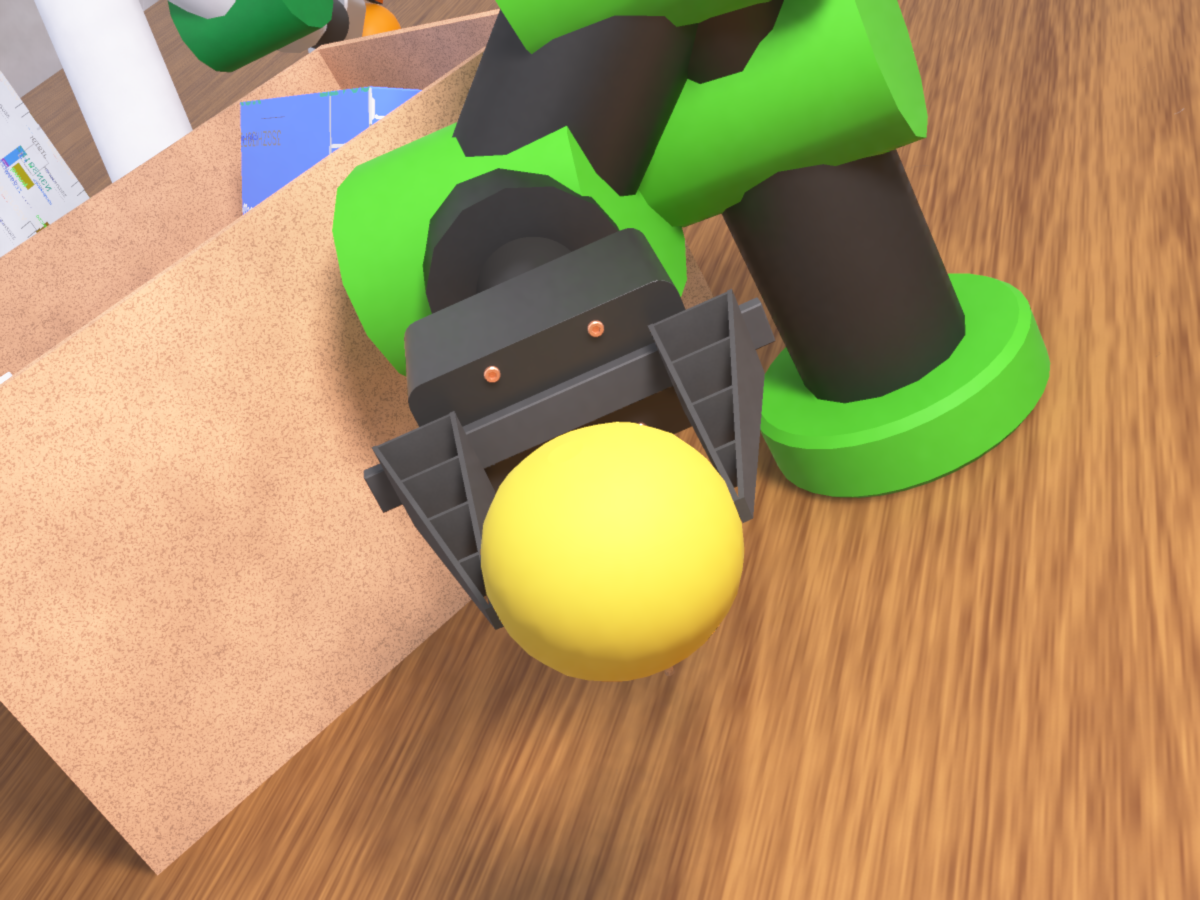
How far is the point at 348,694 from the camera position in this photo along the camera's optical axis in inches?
27.61

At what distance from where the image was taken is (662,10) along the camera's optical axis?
522 millimetres

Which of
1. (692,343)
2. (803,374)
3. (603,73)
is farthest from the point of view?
(803,374)

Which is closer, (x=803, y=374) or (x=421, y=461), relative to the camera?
(x=421, y=461)

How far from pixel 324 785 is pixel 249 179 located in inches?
14.37

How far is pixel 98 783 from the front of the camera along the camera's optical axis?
64.0 cm

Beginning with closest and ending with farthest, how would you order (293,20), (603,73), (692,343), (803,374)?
1. (692,343)
2. (603,73)
3. (803,374)
4. (293,20)

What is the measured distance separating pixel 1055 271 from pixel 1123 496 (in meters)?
0.197

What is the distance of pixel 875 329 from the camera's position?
2.030 feet

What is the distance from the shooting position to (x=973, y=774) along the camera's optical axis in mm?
482

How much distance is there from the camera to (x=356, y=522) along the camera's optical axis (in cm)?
69.0

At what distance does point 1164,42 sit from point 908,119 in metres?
0.409

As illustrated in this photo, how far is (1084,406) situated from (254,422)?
14.35 inches

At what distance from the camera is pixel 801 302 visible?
24.40 inches

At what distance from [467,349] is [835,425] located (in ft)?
0.781

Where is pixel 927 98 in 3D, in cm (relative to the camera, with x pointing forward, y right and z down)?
(99.5, 22.4, -24.1)

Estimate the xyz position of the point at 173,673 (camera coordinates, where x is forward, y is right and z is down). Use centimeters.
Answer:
(65.1, -19.1, 10.0)

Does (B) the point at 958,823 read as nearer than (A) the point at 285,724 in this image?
Yes

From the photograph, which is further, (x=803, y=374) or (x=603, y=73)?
(x=803, y=374)

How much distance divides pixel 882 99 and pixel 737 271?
359mm

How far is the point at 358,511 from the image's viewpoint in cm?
69.0

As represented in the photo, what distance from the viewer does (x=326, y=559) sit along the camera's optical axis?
68.4 cm

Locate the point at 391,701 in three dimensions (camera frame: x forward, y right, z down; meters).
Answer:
(0.688, -0.099, 0.119)
